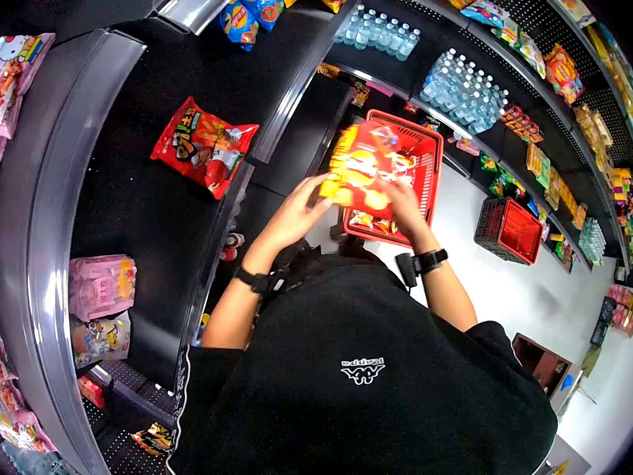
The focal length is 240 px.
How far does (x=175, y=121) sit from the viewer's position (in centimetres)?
44.2

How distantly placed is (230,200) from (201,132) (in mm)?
164

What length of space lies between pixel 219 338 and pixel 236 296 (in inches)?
3.13

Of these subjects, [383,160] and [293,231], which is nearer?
[293,231]

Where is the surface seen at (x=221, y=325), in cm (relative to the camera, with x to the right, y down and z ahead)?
(-15.8, 14.6, 36.3)

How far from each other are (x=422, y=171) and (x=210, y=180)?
804mm

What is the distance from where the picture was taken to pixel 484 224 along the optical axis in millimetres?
1447

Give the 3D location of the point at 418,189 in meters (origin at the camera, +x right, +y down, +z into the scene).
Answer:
(0.414, -0.195, 0.909)

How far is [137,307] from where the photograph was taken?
0.50m

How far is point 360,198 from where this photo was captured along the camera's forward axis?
46.2 centimetres

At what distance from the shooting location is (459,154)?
8.368 feet

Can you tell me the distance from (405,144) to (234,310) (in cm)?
94.9

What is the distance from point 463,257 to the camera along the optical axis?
1.68m

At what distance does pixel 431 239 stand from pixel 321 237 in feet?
3.35

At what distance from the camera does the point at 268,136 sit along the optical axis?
0.51 metres

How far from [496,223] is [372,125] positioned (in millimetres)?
1422

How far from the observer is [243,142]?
1.464 ft

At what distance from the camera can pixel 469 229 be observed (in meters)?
1.58

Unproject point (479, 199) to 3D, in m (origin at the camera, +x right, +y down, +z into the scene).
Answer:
(1.223, -0.300, 1.509)
